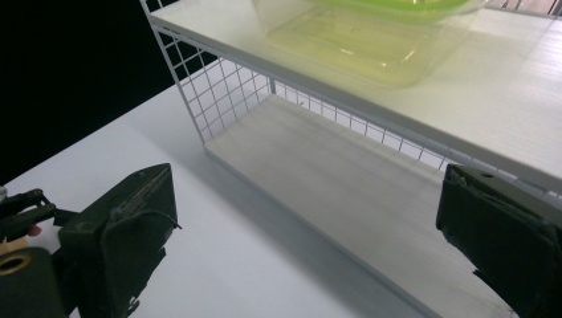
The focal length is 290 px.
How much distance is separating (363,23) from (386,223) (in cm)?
22.3

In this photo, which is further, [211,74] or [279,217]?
[211,74]

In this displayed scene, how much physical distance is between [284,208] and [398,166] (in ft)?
0.497

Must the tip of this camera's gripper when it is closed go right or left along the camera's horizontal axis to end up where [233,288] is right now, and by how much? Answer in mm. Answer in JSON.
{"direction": "left", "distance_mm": 58}

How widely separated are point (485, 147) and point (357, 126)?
306 millimetres

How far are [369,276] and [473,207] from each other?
0.801 ft

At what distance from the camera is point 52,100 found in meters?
0.658

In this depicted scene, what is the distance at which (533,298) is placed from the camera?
6.2 centimetres

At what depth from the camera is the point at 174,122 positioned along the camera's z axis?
0.493 m

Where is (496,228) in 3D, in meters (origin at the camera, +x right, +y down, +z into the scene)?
(0.053, 0.017, 0.070)

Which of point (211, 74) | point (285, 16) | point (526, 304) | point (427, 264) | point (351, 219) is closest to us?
point (526, 304)

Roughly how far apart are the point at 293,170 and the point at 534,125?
0.858ft

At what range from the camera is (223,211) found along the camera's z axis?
1.193 ft

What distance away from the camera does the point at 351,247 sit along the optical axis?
29.8 cm

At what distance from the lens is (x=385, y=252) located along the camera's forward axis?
29.0 centimetres

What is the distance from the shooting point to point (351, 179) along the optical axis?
0.354m

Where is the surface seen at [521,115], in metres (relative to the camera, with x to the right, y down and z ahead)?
(0.119, -0.021, 0.141)

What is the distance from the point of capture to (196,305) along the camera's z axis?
0.964 ft

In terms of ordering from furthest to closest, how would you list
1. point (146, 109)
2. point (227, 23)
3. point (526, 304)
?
point (146, 109) > point (227, 23) > point (526, 304)

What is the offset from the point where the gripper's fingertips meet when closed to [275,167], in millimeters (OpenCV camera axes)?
(-16, 5, 269)

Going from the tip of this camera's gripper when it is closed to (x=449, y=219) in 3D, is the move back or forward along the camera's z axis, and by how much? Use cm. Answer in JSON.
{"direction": "back", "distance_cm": 2.7}

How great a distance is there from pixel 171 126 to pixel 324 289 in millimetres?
354

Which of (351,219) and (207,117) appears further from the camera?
(207,117)

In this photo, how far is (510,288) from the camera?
0.067m

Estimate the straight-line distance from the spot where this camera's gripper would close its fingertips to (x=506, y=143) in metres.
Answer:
0.097

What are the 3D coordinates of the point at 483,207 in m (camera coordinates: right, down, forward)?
(0.052, 0.012, 0.073)

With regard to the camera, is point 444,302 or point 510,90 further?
point 444,302
